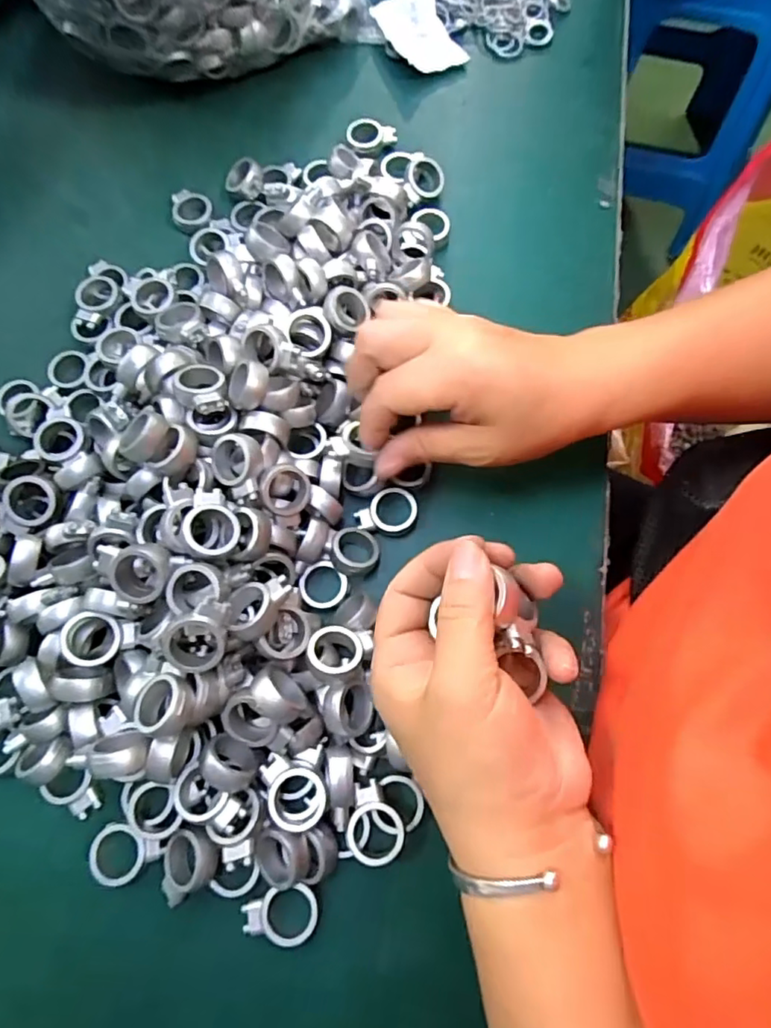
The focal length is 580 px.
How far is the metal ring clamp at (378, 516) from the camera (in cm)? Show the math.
Edges: (352, 515), (418, 515)
Real size ≈ 3.6 cm
Size in pixels = 418 − 352 = 66 px
Distance = focal length × real size / size in pixels = 580 × 3.6 / 66 = 31.6 cm
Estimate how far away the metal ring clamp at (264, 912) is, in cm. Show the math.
Edges: (241, 910), (319, 910)
Real size ≈ 3.5 cm
Size in pixels = 319 − 241 = 78 px
Distance = focal length × real size / size in pixels = 580 × 3.5 / 78 = 26.0 cm
